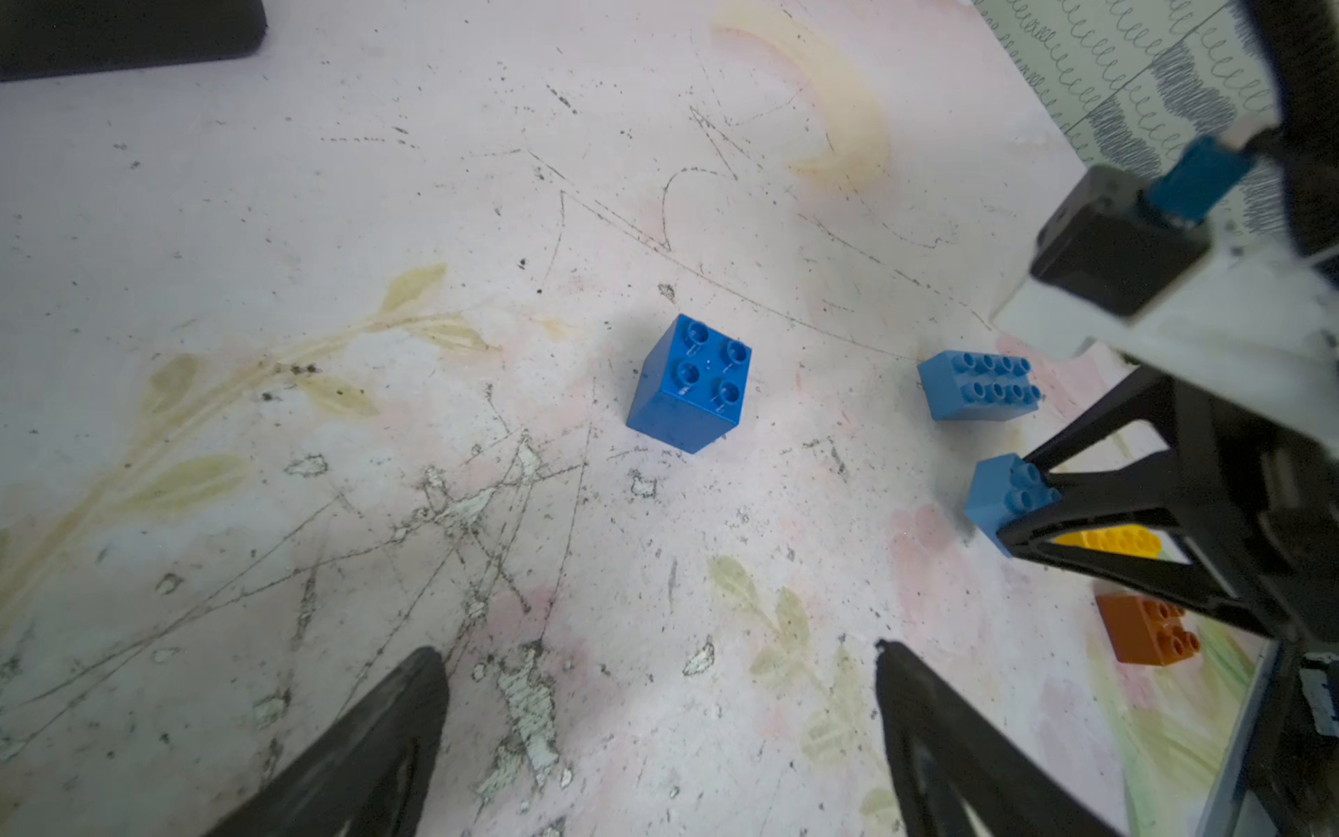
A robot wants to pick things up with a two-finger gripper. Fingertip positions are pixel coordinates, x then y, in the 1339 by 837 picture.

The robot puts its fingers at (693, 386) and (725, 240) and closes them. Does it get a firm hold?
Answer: No

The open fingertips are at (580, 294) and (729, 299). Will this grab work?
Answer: No

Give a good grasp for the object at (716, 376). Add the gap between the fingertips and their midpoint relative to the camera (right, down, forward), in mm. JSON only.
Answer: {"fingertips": [[593, 393], [750, 389]], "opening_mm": 71, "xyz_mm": [7, -6, 191]}

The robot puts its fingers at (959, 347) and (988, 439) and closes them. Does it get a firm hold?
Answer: Yes

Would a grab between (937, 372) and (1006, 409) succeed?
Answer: No

